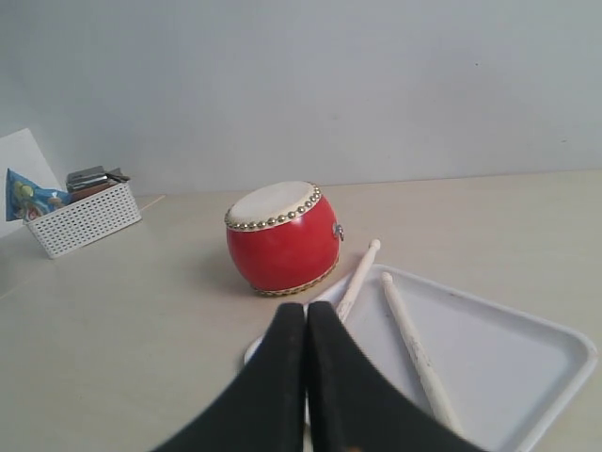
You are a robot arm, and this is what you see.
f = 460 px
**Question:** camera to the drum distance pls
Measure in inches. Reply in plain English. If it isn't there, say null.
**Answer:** From where the picture was taken, the drum is about 20.3 inches away.

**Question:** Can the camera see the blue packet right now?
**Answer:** yep

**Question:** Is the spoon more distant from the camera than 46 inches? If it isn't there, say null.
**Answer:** null

